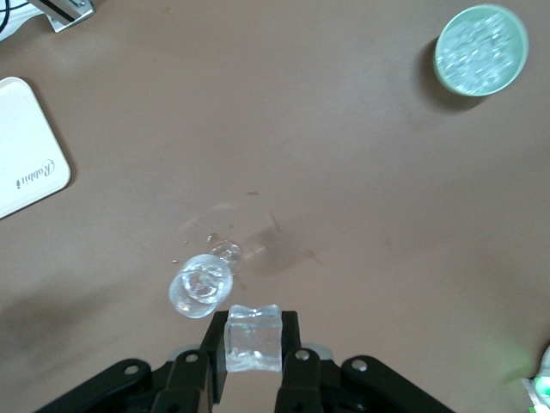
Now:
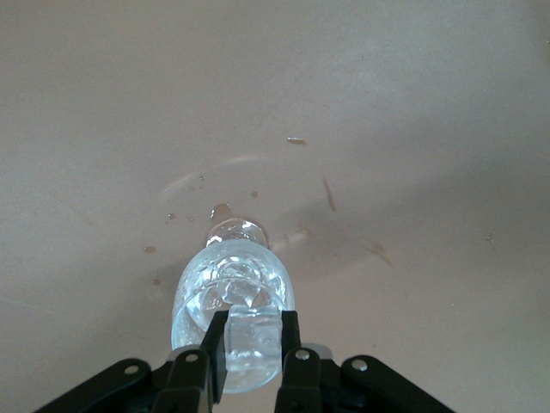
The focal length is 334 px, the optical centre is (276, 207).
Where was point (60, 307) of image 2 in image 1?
[132, 296]
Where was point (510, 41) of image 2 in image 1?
[382, 116]
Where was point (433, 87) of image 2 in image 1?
[334, 151]
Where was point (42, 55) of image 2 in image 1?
[114, 162]
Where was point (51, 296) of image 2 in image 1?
[126, 290]
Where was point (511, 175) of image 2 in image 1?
[396, 200]
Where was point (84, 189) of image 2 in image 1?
[139, 230]
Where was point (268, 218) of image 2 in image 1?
[241, 240]
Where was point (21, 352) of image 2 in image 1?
[114, 322]
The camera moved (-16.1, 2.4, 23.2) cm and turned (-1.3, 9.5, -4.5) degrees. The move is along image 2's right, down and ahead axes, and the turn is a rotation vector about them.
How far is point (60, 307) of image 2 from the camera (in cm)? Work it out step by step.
In image 1: (132, 296)
Lens distortion: small
With the camera's turn undone = (132, 296) rotated by (1.3, -9.5, 4.5) degrees = (55, 281)
Shift in y = 281 − 307 = -26 px
Pixels from centre = 281 − 207 = 74 px
Depth = (focal length × move down − pixels from centre × move ahead) ÷ shift = (334 × 2.4 − 74 × 23.2) ÷ (-26) = (801.6 − 1716.8) ÷ (-26) = -915.2 ÷ (-26) = 35.2 cm
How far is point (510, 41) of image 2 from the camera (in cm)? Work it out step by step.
In image 1: (382, 116)
Lens distortion: small
With the camera's turn undone = (382, 116) rotated by (1.3, -9.5, 4.5) degrees = (331, 118)
Shift in x = 331 − 510 = -179 px
Pixels from centre = 331 − 276 = 55 px
Depth = (focal length × move right − pixels from centre × move ahead) ÷ shift = (334 × (-16.1) − 55 × 23.2) ÷ (-179) = (-5377.4 − 1276) ÷ (-179) = -6653.4 ÷ (-179) = 37.2 cm
